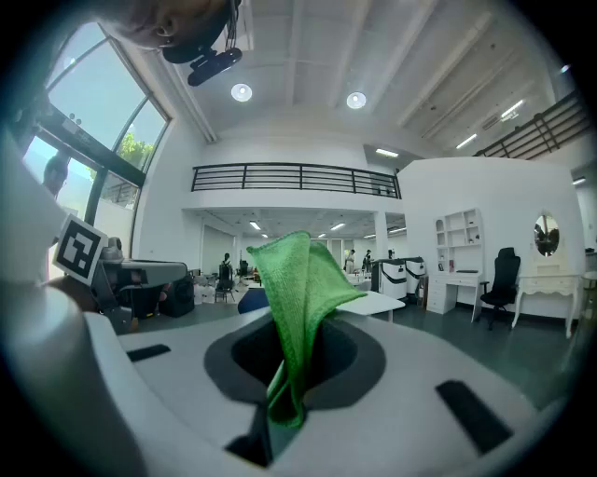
nearest pick (point (x=344, y=204), point (x=410, y=148)) - Point (x=344, y=204).
point (x=325, y=182) z-depth - 11.5 ft.
point (x=278, y=140) depth estimate - 11.9 ft.
